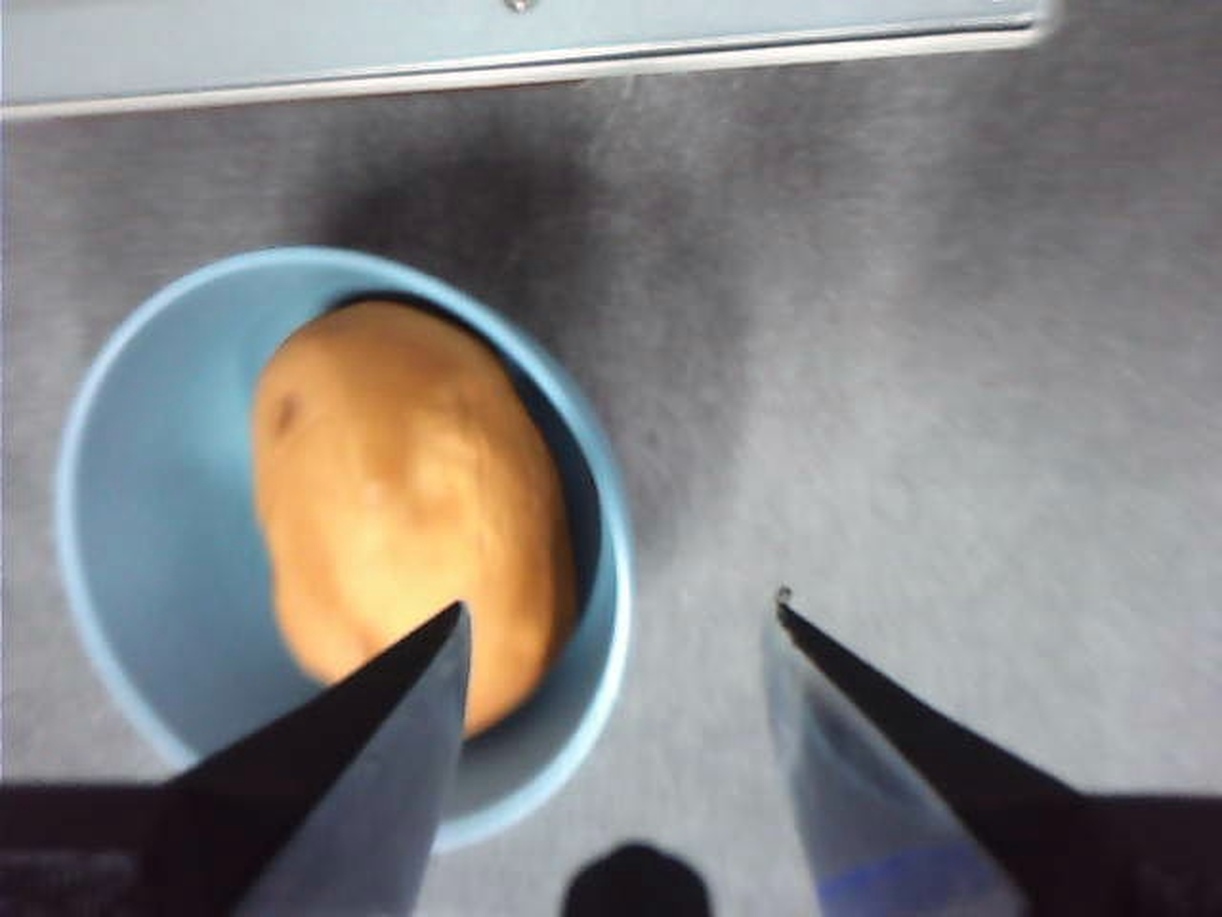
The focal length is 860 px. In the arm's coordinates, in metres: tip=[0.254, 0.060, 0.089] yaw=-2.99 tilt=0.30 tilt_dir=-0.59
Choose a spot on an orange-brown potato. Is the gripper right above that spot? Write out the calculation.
Orange-brown potato: pixel (411, 518)
Spot straight below the gripper: (697, 505)
Offset right in the image ≈ -0.046 m
Offset up in the image ≈ 0.008 m
Image right, in the arm's axes = (cos(yaw), sin(yaw)) = (cos(-2.99), sin(-2.99)) = (-0.989, -0.151)
Image up, in the arm's axes = (-sin(yaw), cos(yaw)) = (0.151, -0.989)
Move = offset right × image right + offset up × image up = -0.046 × (-0.989, -0.151) + 0.008 × (0.151, -0.989) = (0.047, -0.001) m
New position = tip + move = (0.254, 0.060) + (0.047, -0.001) = (0.301, 0.059) m
Distance to move = √(0.047² + (-0.001)²) = 0.047 m
Lined up (within 0.02 m)? 0.047 ≥ 0.02, so no
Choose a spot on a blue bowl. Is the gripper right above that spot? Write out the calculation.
Blue bowl: pixel (144, 518)
Spot straight below the gripper: (697, 505)
Offset right in the image ≈ -0.115 m
Offset up in the image ≈ 0.001 m
Image right, in the arm's axes = (cos(yaw), sin(yaw)) = (cos(-2.99), sin(-2.99)) = (-0.989, -0.151)
Image up, in the arm's axes = (-sin(yaw), cos(yaw)) = (0.151, -0.989)
Move = offset right × image right + offset up × image up = -0.115 × (-0.989, -0.151) + 0.001 × (0.151, -0.989) = (0.114, 0.016) m
New position = tip + move = (0.254, 0.060) + (0.114, 0.016) = (0.368, 0.076) m
Distance to move = √(0.114² + 0.016²) = 0.115 m
Lined up (within 0.02 m)? 0.115 ≥ 0.02, so no
